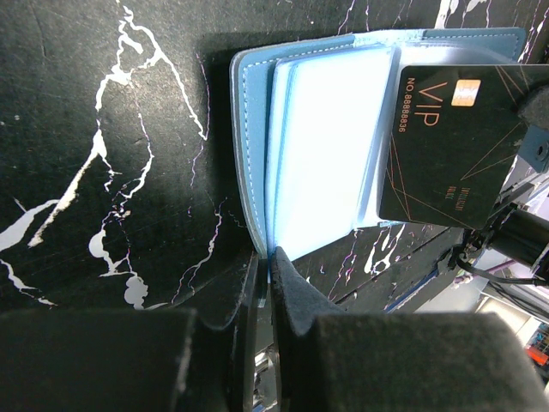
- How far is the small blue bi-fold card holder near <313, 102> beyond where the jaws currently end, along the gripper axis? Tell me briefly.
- 1.8 cm ahead.
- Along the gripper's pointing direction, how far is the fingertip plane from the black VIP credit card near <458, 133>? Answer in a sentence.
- The black VIP credit card near <458, 133> is 3.6 cm ahead.
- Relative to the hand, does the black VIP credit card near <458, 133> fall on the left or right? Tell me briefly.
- Right, that's it.
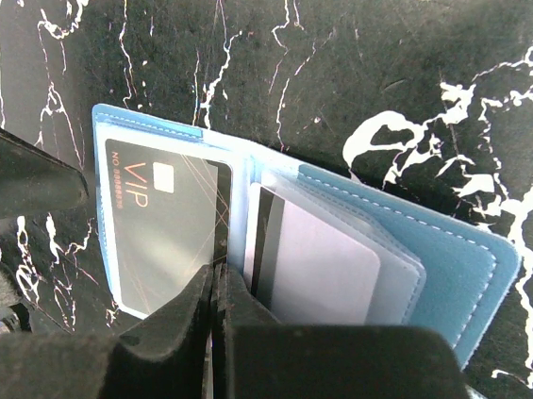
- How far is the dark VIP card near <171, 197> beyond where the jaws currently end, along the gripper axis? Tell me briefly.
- 1.7 cm ahead.
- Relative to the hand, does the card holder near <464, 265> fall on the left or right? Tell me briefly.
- Right, that's it.
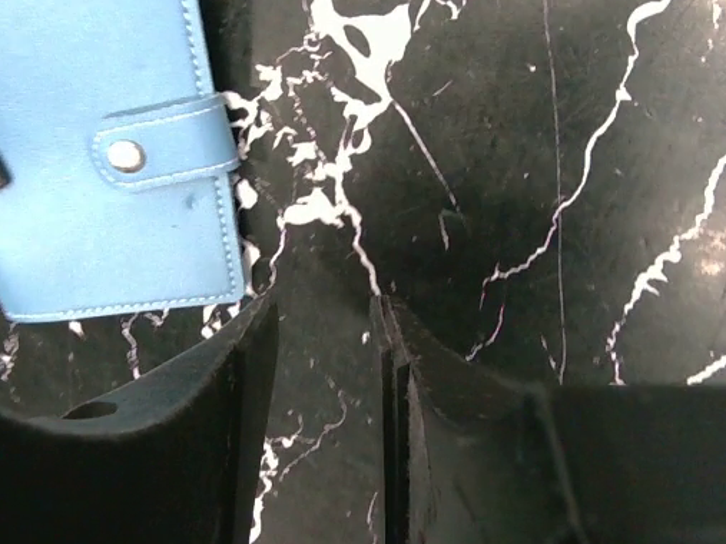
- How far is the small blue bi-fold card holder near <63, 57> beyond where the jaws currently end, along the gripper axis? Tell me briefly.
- 4.3 cm ahead.
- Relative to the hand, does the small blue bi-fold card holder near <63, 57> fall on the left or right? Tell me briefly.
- Left, that's it.
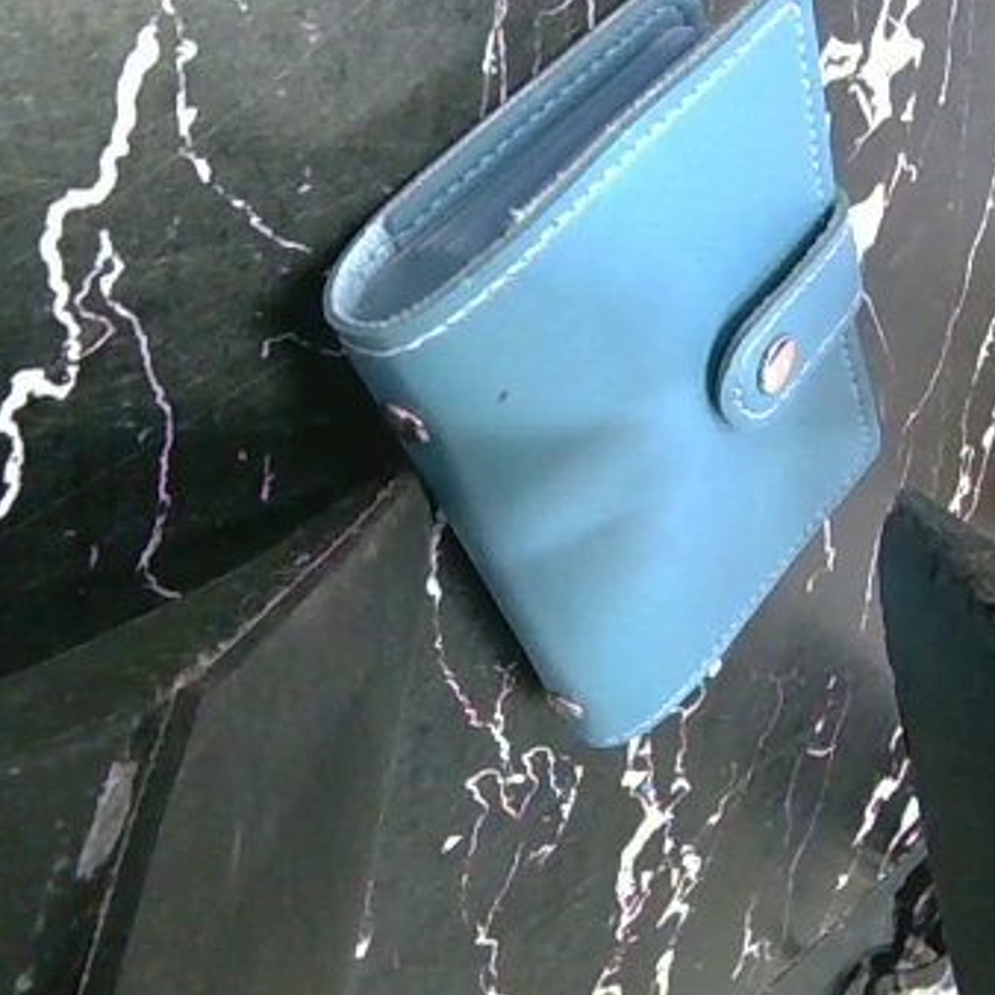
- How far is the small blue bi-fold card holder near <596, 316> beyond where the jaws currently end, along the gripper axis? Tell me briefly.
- 1.4 cm ahead.
